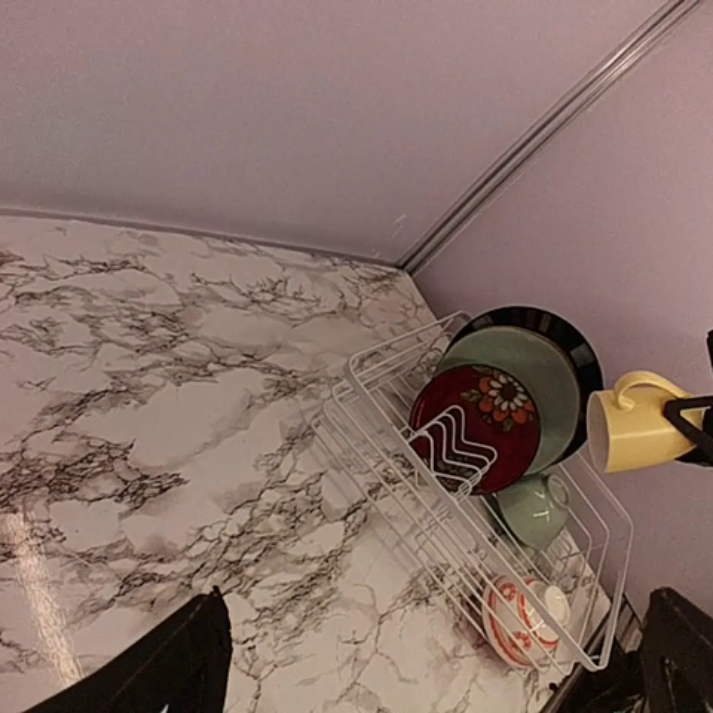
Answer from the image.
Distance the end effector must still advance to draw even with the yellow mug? ~295 millimetres
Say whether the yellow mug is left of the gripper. no
